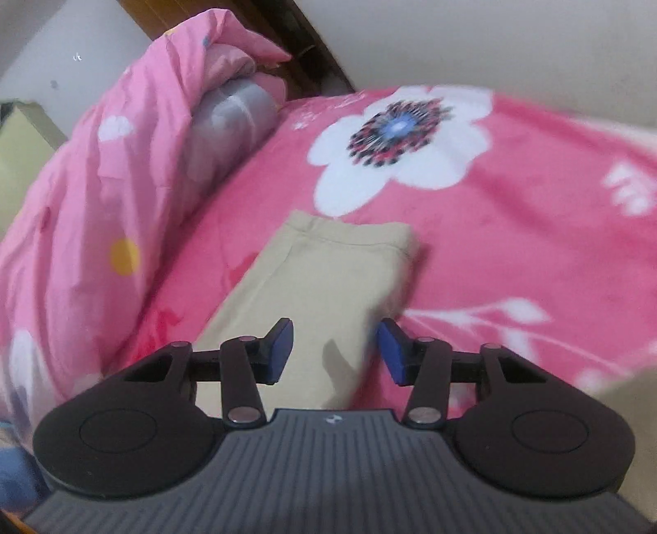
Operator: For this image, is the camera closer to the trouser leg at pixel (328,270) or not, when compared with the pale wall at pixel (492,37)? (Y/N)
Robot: Y
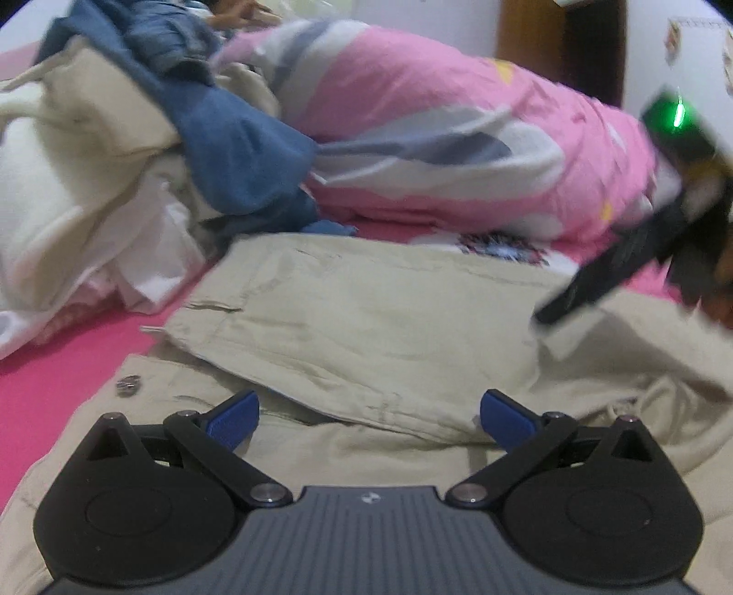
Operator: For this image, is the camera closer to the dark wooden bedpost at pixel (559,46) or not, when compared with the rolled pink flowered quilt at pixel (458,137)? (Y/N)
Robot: N
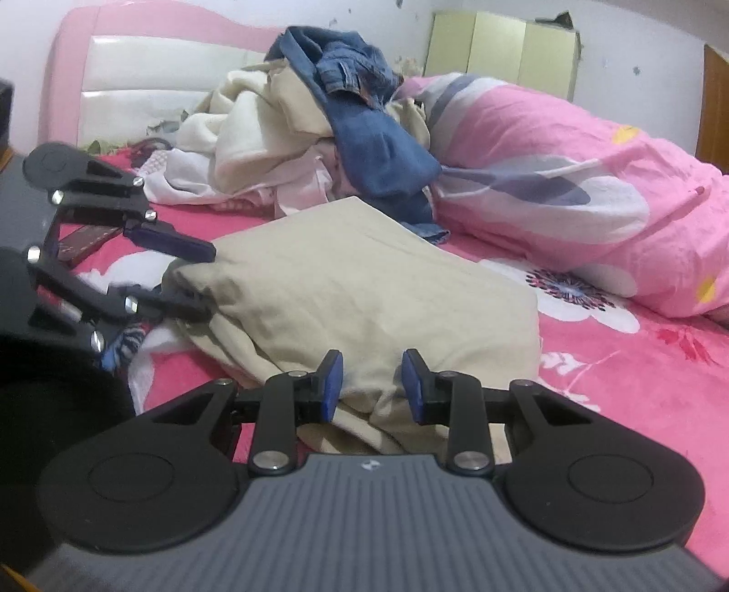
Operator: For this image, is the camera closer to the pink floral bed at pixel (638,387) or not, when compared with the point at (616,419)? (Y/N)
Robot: N
